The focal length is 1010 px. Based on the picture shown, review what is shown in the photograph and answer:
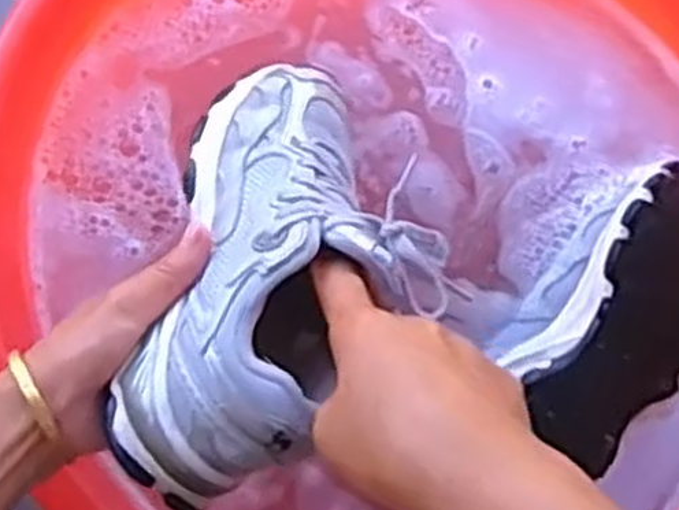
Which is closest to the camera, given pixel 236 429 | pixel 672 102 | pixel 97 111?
pixel 236 429

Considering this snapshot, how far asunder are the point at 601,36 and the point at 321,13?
0.195 m

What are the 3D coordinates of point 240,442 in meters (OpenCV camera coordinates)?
(-0.044, 0.081, 0.449)

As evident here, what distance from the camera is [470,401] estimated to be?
38.2 centimetres

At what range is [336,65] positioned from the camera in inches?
26.91

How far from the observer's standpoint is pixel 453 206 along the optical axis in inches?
26.15

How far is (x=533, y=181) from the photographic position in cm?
68.5

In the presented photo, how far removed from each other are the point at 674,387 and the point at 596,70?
0.215m

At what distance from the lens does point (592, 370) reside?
633mm

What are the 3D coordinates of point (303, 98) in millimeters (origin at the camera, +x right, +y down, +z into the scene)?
(-20, -85, 555)

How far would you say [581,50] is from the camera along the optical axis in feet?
2.397

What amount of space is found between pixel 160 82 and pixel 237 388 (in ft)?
0.964

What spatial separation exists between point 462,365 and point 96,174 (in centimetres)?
31.7

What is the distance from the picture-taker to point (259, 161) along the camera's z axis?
52.0cm

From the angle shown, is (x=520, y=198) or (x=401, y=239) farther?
(x=520, y=198)

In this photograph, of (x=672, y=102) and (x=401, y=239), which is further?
(x=672, y=102)

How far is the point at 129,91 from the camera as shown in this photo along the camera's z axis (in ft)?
2.172

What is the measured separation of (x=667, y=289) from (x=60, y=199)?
370mm

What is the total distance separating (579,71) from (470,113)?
90mm

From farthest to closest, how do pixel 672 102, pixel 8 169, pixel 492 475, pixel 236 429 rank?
pixel 672 102
pixel 8 169
pixel 236 429
pixel 492 475

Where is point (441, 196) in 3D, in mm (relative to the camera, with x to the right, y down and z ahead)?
(62, -38, 666)

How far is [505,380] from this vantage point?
0.423 metres

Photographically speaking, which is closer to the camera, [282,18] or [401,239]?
[401,239]
